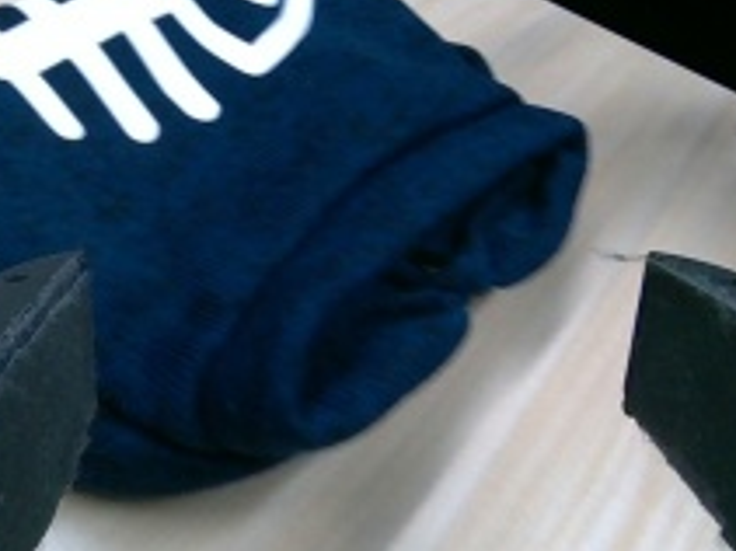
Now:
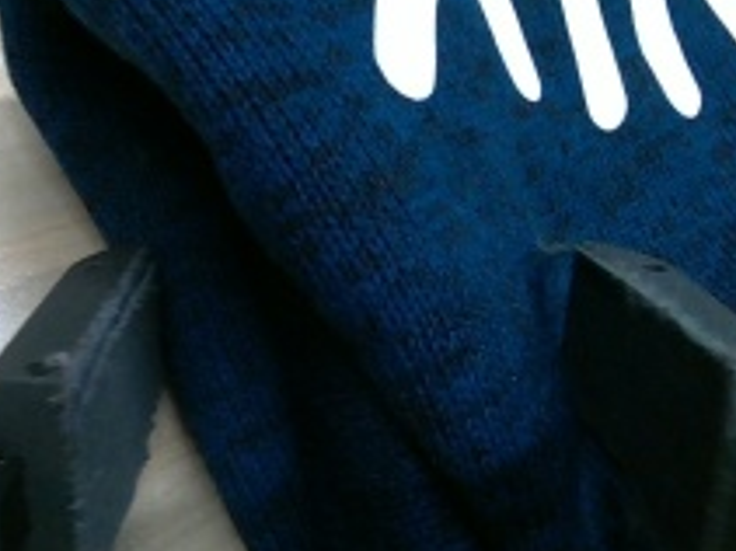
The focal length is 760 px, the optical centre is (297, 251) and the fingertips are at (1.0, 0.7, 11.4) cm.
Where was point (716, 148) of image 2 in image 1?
[233, 131]
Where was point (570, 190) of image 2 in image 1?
[122, 179]
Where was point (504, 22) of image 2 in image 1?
[48, 105]
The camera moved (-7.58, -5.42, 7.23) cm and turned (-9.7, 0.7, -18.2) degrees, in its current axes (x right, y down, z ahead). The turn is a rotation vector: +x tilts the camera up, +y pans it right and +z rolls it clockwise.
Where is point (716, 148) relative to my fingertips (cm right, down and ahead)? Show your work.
In image 1: (233, 131)
Lens distortion: small
Corrected for the turn = (233, 131) rotated by (9.7, -0.7, 18.2) degrees = (284, -20)
Parallax in x = 284 - 716 = -432 px
Pixels from centre = 284 - 297 = -13 px
Depth = (focal length × move right - pixels from centre × move ahead) / parallax = (760 × (-7.58) - (-13) × 7.23) / (-432) = (-5760.8 - (-93.99)) / (-432) = -5666.81 / (-432) = 13.1 cm
Right of the camera = (x - centre x) × depth / focal length = (716 - 297) × 13.1 / 760 = 7.2 cm
Down from the camera = (y - centre y) × depth / focal length = (148 - 251) × 13.1 / 760 = -1.8 cm
From the fingertips = (right, down, depth) - fingertips = (7.2, -1.8, 13.1) - (1.0, 0.7, 11.4) = (6.2, -2.5, 1.7) cm
Between the fingers? no
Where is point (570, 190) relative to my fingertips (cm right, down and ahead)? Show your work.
In image 1: (122, 179)
Lens distortion: small
Corrected for the turn = (122, 179) rotated by (9.7, -0.7, 18.2) degrees = (159, -8)
Parallax in x = 159 - 570 = -411 px
Pixels from centre = 159 - 297 = -138 px
Depth = (focal length × move right - pixels from centre × move ahead) / parallax = (760 × (-7.58) - (-138) × 7.23) / (-411) = (-5760.8 - (-997.74)) / (-411) = -4763.06 / (-411) = 11.6 cm
Right of the camera = (x - centre x) × depth / focal length = (570 - 297) × 11.6 / 760 = 4.2 cm
Down from the camera = (y - centre y) × depth / focal length = (190 - 251) × 11.6 / 760 = -0.9 cm
From the fingertips = (right, down, depth) - fingertips = (4.2, -0.9, 11.6) - (1.0, 0.7, 11.4) = (3.2, -1.6, 0.2) cm
Between the fingers? maybe
